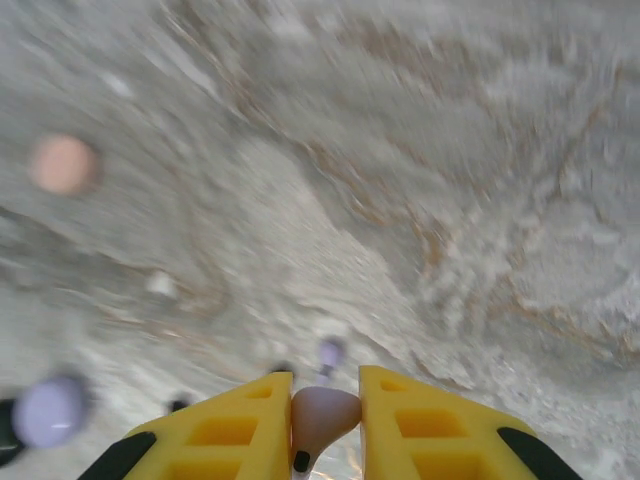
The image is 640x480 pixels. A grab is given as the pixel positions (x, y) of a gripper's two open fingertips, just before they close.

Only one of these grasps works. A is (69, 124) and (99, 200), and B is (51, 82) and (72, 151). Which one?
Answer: A

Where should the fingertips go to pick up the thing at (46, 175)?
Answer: [[57, 206], [89, 132]]

